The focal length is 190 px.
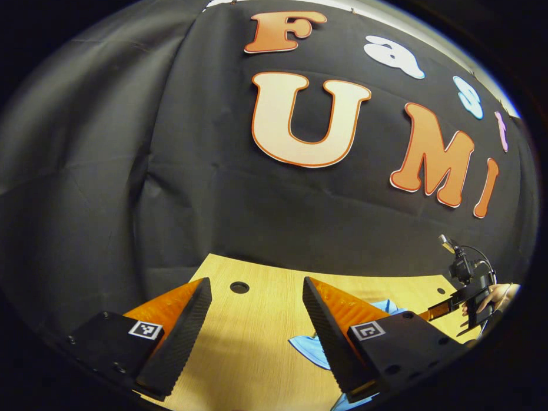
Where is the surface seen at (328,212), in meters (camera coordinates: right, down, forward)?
(0.161, 0.024, 0.535)

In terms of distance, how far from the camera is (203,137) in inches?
19.58

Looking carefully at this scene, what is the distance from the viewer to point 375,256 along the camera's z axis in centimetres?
56.1

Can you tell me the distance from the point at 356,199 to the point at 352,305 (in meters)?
0.461

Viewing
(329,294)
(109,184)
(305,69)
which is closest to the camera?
(329,294)

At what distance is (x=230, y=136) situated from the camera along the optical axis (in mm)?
515

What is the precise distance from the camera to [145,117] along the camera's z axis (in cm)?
35.2

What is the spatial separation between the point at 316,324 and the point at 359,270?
58.4 cm

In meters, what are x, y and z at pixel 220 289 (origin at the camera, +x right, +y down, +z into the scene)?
(-0.146, 0.269, 0.462)

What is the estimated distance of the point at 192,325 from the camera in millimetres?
87

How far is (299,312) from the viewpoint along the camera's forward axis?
421mm

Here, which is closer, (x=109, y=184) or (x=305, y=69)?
(x=109, y=184)

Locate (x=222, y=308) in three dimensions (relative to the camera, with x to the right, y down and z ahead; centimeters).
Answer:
(-12.5, 29.5, 39.3)

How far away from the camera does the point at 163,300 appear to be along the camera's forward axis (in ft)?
0.318

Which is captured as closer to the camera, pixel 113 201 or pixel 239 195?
pixel 113 201

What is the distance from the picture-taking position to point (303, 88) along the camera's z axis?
17.09 inches

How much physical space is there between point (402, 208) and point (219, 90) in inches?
27.50

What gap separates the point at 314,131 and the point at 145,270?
0.700 m

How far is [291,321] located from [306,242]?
0.908ft

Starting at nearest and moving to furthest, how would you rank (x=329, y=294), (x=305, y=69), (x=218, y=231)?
(x=329, y=294), (x=305, y=69), (x=218, y=231)

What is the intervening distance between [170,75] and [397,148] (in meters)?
0.704

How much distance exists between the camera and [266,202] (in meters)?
0.554

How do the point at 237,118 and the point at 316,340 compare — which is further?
the point at 237,118
